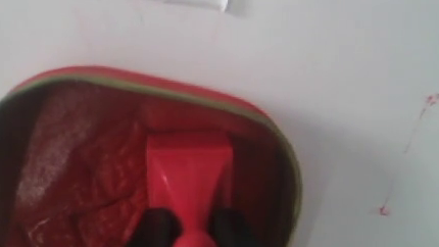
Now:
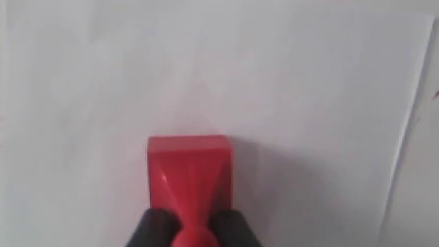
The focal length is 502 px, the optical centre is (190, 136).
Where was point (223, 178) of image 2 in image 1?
moved
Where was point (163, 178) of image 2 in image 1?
moved
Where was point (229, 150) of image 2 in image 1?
moved
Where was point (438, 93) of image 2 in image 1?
out of view
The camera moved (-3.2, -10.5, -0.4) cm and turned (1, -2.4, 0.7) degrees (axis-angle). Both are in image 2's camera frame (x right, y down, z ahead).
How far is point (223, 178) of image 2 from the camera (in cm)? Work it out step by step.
In image 1: it moved, so can't triangulate
Depth: about 11.3 cm
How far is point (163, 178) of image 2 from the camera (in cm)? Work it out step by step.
In image 1: it moved, so can't triangulate
Depth: about 11.2 cm
